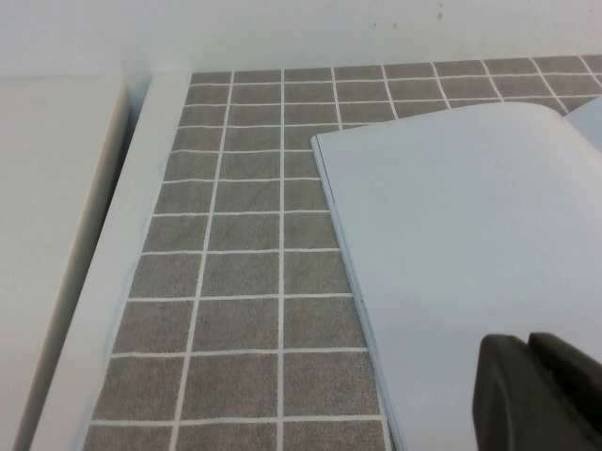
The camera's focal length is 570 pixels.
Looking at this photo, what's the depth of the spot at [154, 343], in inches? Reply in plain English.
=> As far as I can tell, the spot at [154, 343] is 11.7 inches from the camera.
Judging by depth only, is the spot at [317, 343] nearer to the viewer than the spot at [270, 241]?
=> Yes
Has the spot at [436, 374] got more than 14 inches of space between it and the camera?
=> No
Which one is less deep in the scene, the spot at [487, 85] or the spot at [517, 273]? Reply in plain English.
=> Comparing the spot at [487, 85] with the spot at [517, 273], the nearer to the camera is the spot at [517, 273].
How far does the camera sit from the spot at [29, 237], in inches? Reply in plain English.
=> Measured from the camera, the spot at [29, 237] is 14.4 inches away.
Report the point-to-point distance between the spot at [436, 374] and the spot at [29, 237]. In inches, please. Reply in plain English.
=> The direct distance between the spot at [436, 374] and the spot at [29, 237] works out to 10.3 inches.
